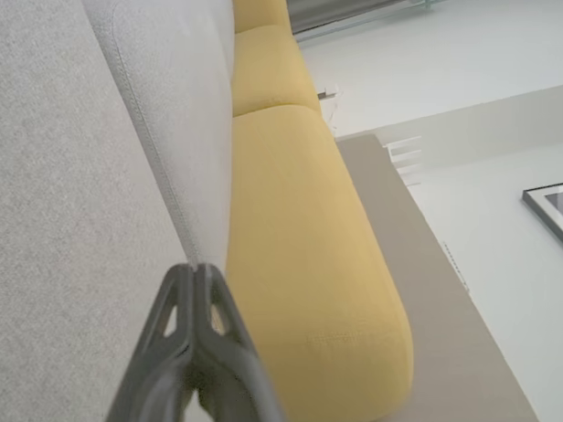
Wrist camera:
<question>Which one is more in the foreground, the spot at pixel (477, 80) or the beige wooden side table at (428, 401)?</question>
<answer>beige wooden side table at (428, 401)</answer>
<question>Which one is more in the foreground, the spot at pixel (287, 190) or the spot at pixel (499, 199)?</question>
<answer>spot at pixel (287, 190)</answer>
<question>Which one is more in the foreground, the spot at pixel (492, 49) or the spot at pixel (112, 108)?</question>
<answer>spot at pixel (112, 108)</answer>
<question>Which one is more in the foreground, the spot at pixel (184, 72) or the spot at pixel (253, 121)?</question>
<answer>spot at pixel (184, 72)</answer>
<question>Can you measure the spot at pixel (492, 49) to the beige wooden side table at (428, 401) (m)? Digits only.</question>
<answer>2.10</answer>
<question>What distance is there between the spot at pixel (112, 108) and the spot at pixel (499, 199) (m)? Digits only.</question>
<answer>1.90</answer>
